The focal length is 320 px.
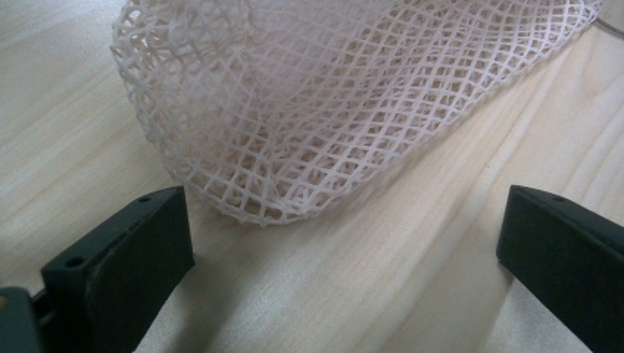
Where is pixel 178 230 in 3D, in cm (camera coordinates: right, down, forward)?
(-3.3, 1.3, 8.0)

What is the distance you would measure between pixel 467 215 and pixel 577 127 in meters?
0.059

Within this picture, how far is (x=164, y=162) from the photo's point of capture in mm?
104

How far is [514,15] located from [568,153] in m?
0.064

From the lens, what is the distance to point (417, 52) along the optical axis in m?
0.130

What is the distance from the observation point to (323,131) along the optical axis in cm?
11.3

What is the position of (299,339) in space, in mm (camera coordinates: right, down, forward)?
(-4, 46, 90)

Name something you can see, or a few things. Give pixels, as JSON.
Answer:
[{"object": "mesh bag", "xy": [331, 111]}]

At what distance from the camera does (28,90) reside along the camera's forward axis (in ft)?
0.420

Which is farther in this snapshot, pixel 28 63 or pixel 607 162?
pixel 28 63

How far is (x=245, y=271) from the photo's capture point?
98 millimetres

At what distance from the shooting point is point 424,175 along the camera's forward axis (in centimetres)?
11.2

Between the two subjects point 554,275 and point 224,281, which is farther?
point 224,281

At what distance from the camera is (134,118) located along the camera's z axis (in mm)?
122

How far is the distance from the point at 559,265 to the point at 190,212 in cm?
10.3

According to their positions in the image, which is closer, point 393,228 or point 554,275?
point 554,275

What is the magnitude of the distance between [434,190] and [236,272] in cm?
7.1

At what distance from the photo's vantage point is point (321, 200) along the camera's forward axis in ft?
0.336
